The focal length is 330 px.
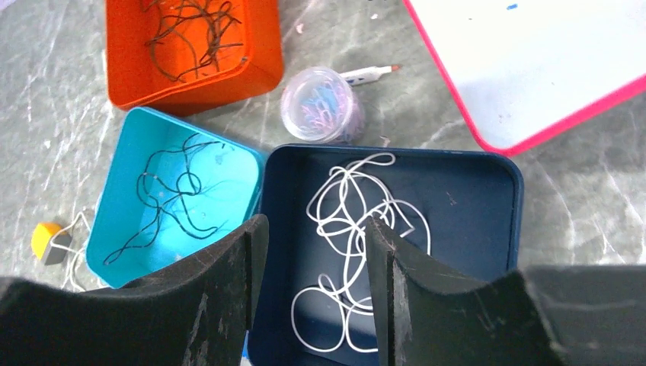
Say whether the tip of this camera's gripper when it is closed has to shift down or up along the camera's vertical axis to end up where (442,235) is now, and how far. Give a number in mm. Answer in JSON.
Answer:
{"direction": "down", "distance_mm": 25}

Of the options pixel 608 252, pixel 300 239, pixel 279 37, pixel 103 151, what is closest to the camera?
pixel 608 252

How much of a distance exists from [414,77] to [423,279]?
0.24 m

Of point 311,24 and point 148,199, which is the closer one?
point 311,24

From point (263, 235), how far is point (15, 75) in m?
0.67

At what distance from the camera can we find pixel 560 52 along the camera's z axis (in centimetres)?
16.2

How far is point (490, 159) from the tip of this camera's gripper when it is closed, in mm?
144

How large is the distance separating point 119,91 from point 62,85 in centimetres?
21.7

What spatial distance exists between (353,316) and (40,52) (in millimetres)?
616

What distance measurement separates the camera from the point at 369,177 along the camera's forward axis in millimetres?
280

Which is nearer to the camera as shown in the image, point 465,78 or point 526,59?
point 526,59

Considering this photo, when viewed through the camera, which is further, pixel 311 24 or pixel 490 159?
pixel 311 24

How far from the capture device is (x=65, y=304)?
39mm

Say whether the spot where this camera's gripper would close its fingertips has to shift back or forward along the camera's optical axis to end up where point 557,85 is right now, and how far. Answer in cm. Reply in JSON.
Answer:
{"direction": "forward", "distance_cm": 1.9}

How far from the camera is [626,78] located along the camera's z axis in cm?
14.1

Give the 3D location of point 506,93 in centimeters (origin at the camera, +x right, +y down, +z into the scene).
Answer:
(10.7, -5.3, 19.8)

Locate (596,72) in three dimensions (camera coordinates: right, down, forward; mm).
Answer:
(123, -50, 151)

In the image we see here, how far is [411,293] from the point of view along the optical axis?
0.07m

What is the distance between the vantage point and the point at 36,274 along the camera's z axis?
1.600ft

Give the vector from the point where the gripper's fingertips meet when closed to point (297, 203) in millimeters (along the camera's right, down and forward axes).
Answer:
(-24, 2, 165)

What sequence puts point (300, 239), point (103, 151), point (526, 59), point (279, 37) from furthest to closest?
point (103, 151), point (279, 37), point (300, 239), point (526, 59)

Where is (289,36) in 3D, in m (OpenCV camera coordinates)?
(-0.039, -0.146, 0.333)

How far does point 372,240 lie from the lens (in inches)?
4.66

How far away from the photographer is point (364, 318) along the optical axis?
28.2cm

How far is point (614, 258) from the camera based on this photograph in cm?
22.0

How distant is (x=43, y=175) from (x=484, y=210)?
60.2 centimetres

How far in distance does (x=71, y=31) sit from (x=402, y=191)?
54.3 centimetres
